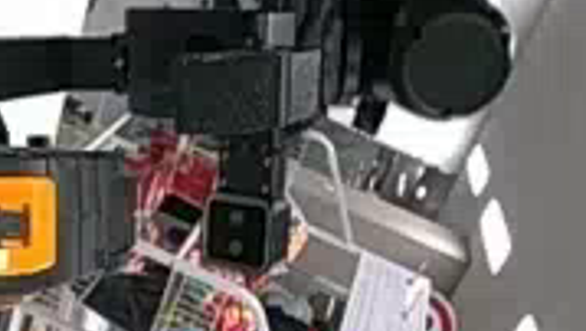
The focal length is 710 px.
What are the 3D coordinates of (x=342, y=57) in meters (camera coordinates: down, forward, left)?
(-0.067, 0.460, -0.030)

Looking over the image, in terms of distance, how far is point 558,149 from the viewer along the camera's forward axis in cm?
594.6

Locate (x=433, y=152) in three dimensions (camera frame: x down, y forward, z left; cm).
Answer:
(-14.4, 896.7, -170.2)

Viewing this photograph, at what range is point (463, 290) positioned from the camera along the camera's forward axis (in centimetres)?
668.2

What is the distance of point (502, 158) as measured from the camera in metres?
7.373

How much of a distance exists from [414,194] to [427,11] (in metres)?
8.748

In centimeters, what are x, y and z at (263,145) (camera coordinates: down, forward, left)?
(-1.0, 40.0, 1.7)

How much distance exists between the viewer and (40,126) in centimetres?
84.8

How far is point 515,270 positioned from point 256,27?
18.412ft

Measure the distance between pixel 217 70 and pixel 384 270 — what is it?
1.615 meters

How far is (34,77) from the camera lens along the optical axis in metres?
0.314

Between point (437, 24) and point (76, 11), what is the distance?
52.8 centimetres

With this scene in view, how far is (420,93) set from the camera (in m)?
0.443

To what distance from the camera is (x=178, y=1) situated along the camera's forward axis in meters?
3.945

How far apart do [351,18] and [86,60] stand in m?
0.186

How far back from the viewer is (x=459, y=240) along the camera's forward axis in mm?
7283

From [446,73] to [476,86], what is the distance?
0.064 feet

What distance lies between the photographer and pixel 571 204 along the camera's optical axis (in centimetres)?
515.0
